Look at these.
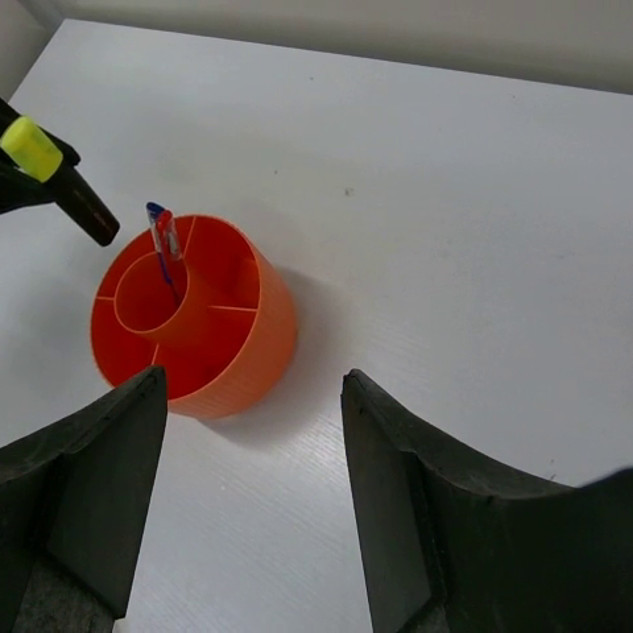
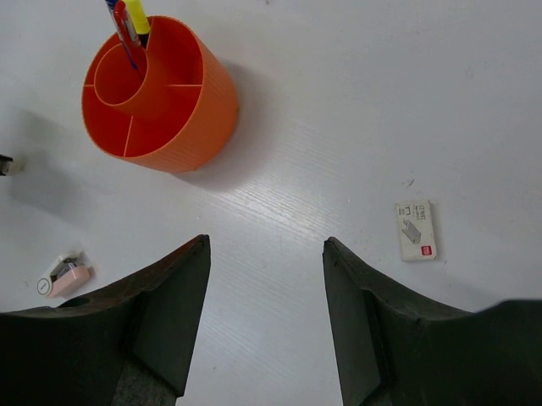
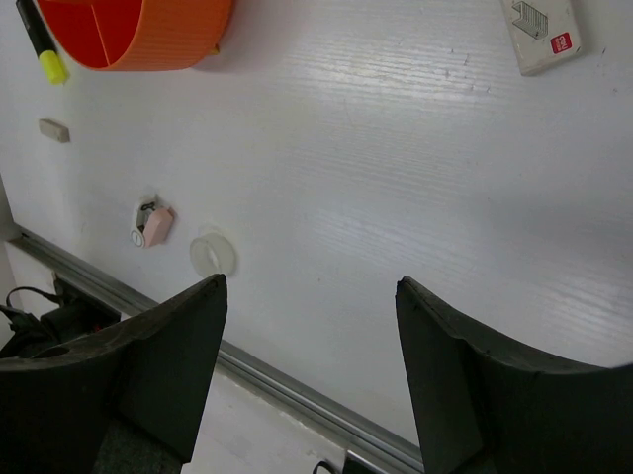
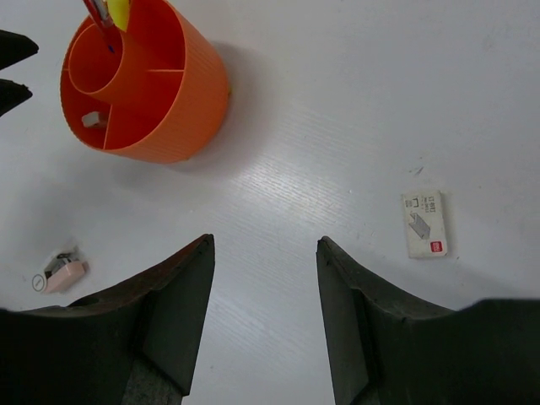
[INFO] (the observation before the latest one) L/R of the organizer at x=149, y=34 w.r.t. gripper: Left.
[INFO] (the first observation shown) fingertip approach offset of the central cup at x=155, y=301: 17.4 cm.
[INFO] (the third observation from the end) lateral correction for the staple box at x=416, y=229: Right 13.1 cm.
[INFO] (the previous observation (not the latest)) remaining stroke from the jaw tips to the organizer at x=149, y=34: 19.1 cm.
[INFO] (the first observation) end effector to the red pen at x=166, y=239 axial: 17.1 cm.
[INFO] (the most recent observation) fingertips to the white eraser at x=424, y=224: 17.6 cm.
